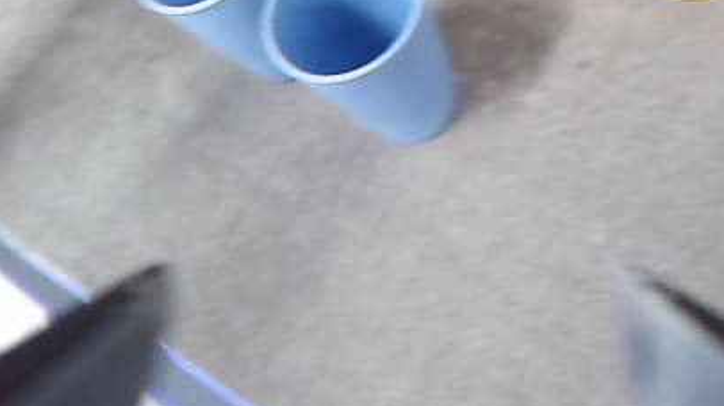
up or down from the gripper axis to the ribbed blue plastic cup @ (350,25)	down
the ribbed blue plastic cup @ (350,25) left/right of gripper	left
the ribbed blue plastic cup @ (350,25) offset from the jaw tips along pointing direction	12.9 inches
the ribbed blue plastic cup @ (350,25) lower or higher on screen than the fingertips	higher
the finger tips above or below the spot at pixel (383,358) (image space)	above
